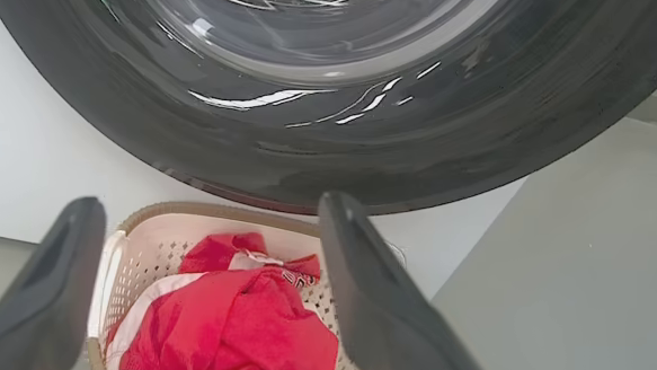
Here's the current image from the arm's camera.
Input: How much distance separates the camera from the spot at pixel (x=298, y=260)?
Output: 59.5 centimetres, roughly.
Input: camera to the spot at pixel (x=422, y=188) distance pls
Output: It's about 48.8 centimetres away.
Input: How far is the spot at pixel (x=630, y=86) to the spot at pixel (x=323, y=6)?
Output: About 23.6 centimetres.
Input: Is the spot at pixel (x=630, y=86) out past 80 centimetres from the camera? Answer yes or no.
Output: no
